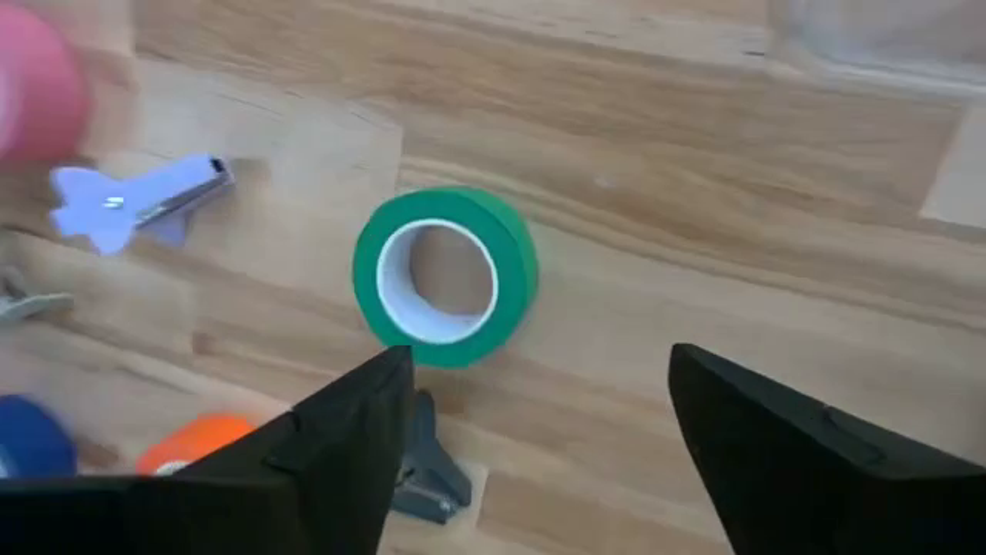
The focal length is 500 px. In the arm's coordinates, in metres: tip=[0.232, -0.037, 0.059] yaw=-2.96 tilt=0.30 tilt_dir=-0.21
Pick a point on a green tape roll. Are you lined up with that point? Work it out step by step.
Green tape roll: pixel (446, 279)
Spot straight below the gripper: (588, 279)
Offset right in the image ≈ -0.054 m
Offset up in the image ≈ -0.003 m
Image right, in the arm's axes = (cos(yaw), sin(yaw)) = (cos(-2.96), sin(-2.96)) = (-0.984, -0.181)
Image up, in the arm's axes = (-sin(yaw), cos(yaw)) = (0.181, -0.984)
Move = offset right × image right + offset up × image up = -0.054 × (-0.984, -0.181) + (-0.003) × (0.181, -0.984) = (0.053, 0.013) m
Target = tip + move = (0.232, -0.037) + (0.053, 0.013) = (0.285, -0.024) m
Distance to move = √(0.053² + 0.013²) = 0.055 m
Lined up (within 0.02 m)? 0.055 ≥ 0.02, so no
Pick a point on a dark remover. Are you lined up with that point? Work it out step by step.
Dark remover: pixel (424, 478)
Spot straight below the gripper: (588, 279)
Offset right in the image ≈ -0.060 m
Offset up in the image ≈ -0.082 m
Image right, in the arm's axes = (cos(yaw), sin(yaw)) = (cos(-2.96), sin(-2.96)) = (-0.984, -0.181)
Image up, in the arm's axes = (-sin(yaw), cos(yaw)) = (0.181, -0.984)
Move = offset right × image right + offset up × image up = -0.060 × (-0.984, -0.181) + (-0.082) × (0.181, -0.984) = (0.044, 0.092) m
Target = tip + move = (0.232, -0.037) + (0.044, 0.092) = (0.276, 0.055) m
Distance to move = √(0.044² + 0.092²) = 0.102 m
Lined up (within 0.02 m)? 0.102 ≥ 0.02, so no
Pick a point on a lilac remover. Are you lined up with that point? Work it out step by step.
Lilac remover: pixel (131, 196)
Spot straight below the gripper: (588, 279)
Offset right in the image ≈ -0.158 m
Offset up in the image ≈ 0.029 m
Image right, in the arm's axes = (cos(yaw), sin(yaw)) = (cos(-2.96), sin(-2.96)) = (-0.984, -0.181)
Image up, in the arm's axes = (-sin(yaw), cos(yaw)) = (0.181, -0.984)
Move = offset right × image right + offset up × image up = -0.158 × (-0.984, -0.181) + 0.029 × (0.181, -0.984) = (0.161, 0.000) m
Target = tip + move = (0.232, -0.037) + (0.161, 0.000) = (0.393, -0.037) m
Distance to move = √(0.161² + 0.000²) = 0.161 m
Lined up (within 0.02 m)? 0.161 ≥ 0.02, so no
